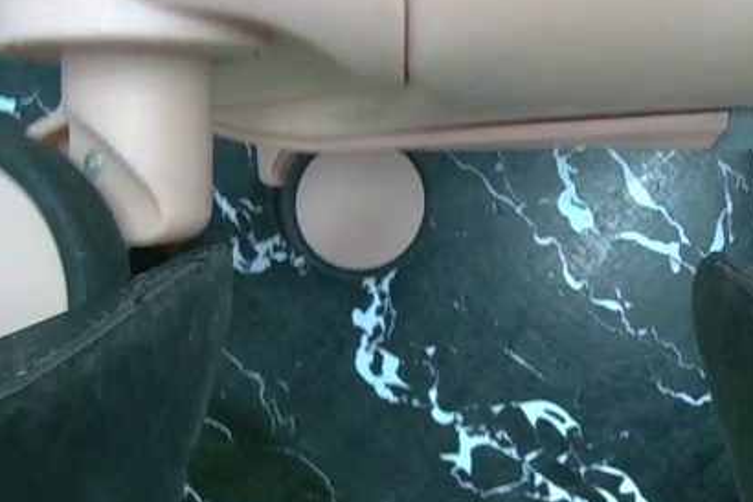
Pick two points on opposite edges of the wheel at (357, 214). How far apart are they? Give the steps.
Real span ≈ 6.0 cm
Opposite edges: (278, 214), (425, 214)
Span in pixels = 425 − 278 = 147 px
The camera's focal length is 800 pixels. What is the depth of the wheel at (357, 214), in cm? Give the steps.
Depth = focal length × real span ÷ span in pixels = 800 × 6.0 ÷ 147 = 32.7 cm
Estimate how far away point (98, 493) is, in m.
0.100
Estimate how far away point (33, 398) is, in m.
0.085
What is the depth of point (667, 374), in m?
0.346
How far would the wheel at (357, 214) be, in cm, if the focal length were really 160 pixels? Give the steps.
Depth = focal length × real span ÷ span in pixels = 160 × 6.0 ÷ 147 = 6.5 cm
